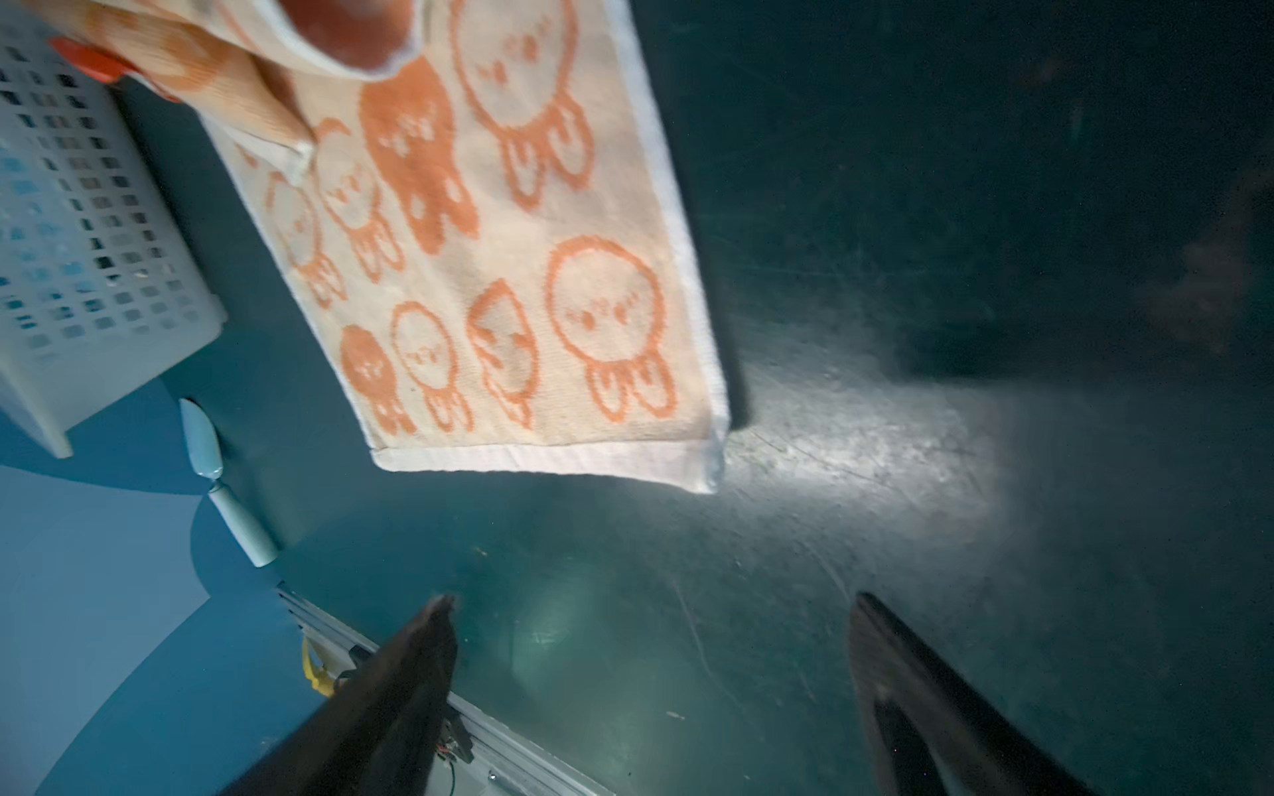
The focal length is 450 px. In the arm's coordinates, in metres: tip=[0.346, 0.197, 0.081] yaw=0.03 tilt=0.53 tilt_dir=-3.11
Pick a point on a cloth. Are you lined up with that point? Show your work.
Cloth: at (480, 239)
Where the gripper would land: (741, 444)
Error right in the picture ≈ -0.105 m
Error up in the picture ≈ 0.053 m
Picture right, in the arm's axes = (cos(yaw), sin(yaw)) = (cos(0.03), sin(0.03)) = (1.000, 0.030)
Picture up, in the arm's axes = (-sin(yaw), cos(yaw)) = (-0.030, 1.000)
Move = error right * picture right + error up * picture up = -0.105 * (1.000, 0.030) + 0.053 * (-0.030, 1.000) = (-0.107, 0.050) m
Goal = tip + move = (0.346, 0.197) + (-0.107, 0.050) = (0.239, 0.247) m
Length of the move = sqrt((-0.107)^2 + 0.050^2) = 0.118 m
Lined up (within 0.02 m)? 0.118 >= 0.02, so no
